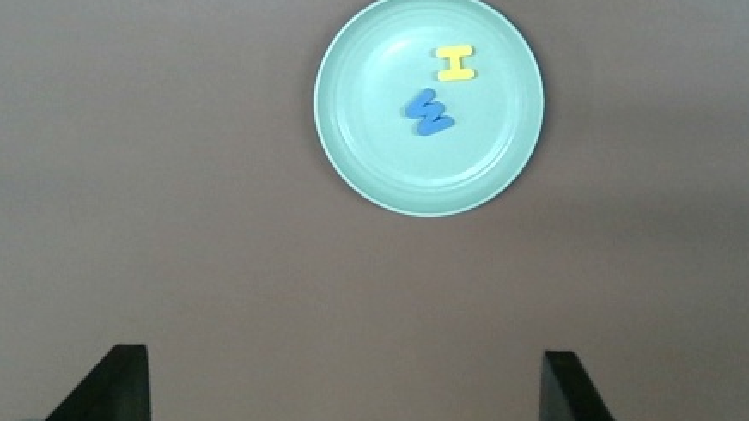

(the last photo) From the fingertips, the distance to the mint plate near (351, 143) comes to 0.446 m.
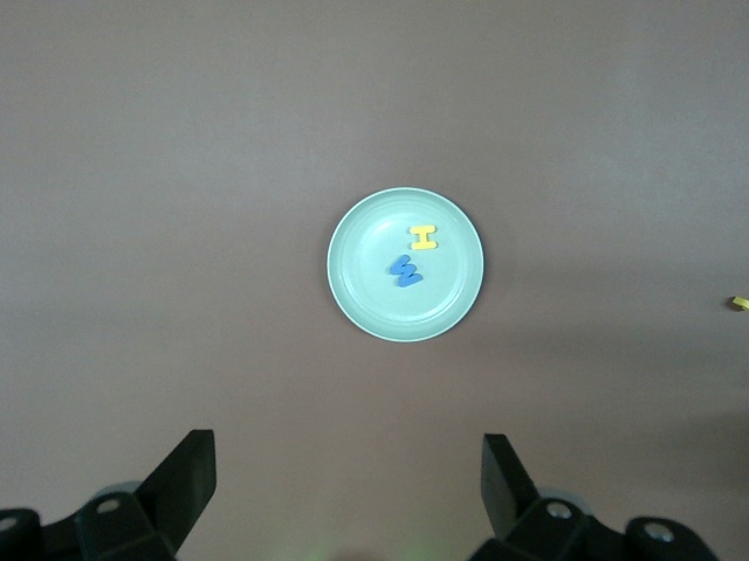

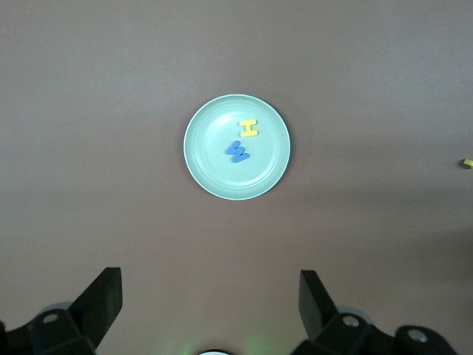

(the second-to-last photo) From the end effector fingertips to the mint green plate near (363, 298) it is 0.447 m.
